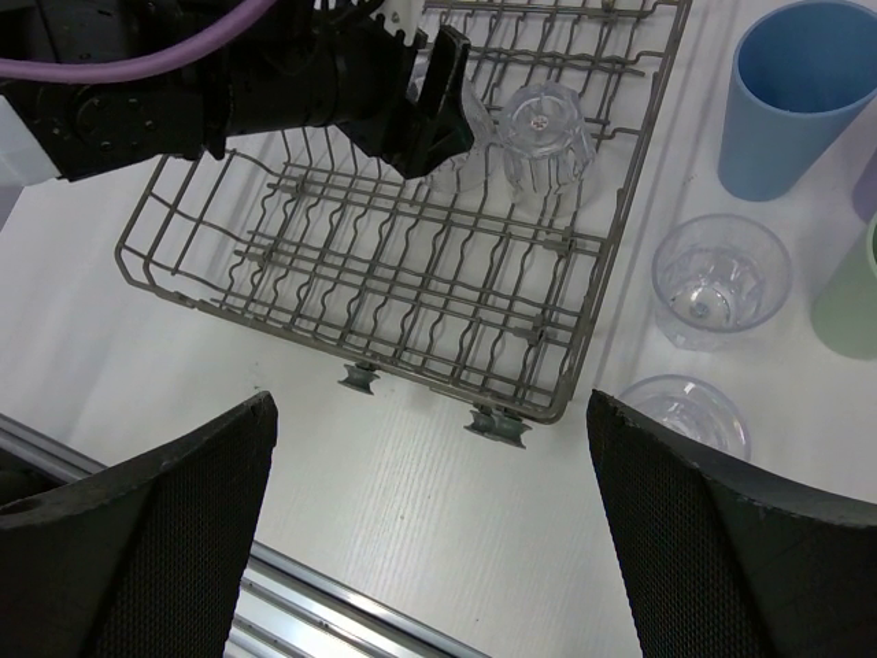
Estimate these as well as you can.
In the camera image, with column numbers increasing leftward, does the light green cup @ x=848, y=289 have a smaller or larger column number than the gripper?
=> Smaller.
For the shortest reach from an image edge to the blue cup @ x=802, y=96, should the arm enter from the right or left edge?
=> Right.
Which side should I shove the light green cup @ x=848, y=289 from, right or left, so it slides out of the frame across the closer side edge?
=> Left.
